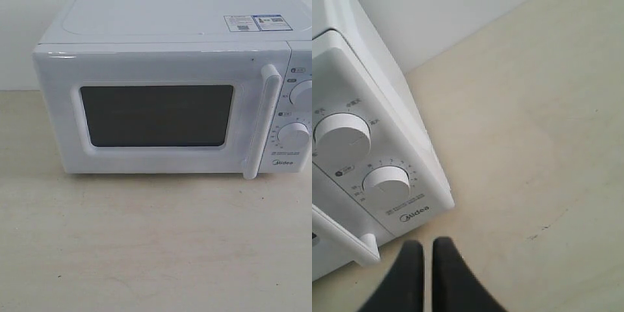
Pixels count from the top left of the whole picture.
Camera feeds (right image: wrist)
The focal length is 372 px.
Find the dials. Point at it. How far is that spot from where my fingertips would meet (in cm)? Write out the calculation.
Where the fingertips would meet: pixel (430, 271), depth ≈ 12.0 cm
Dials: pixel (343, 135), depth ≈ 29.6 cm
Ahead = object depth - fingertip depth = 29.6 - 12.0 = 17.6 cm
Right of the fingertips ≈ -6.7 cm
Down from the fingertips ≈ -5.9 cm
Distance = √(ahead² + right² + down²) = √(17.6² + (-6.7)² + (-5.9)²) = 19.7 cm
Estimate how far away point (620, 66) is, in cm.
47.5
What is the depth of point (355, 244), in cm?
37.8
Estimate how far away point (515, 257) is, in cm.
38.8
